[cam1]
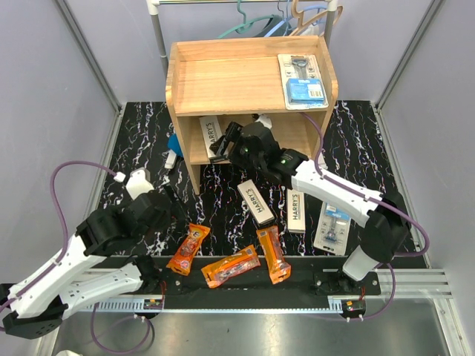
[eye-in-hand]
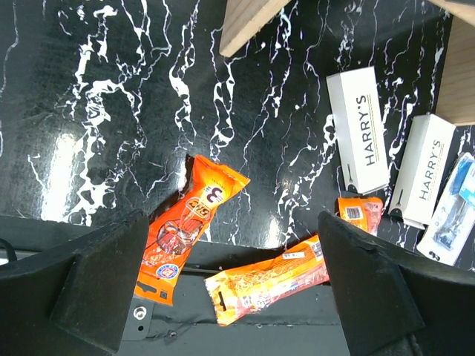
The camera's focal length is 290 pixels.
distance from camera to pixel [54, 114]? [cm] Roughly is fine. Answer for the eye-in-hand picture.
~29 cm.
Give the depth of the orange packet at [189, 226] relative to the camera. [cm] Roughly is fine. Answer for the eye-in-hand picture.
~32 cm.
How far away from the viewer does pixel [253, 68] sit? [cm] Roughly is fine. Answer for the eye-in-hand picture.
~36 cm.
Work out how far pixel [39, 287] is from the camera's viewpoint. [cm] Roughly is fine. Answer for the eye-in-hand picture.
~6 cm.
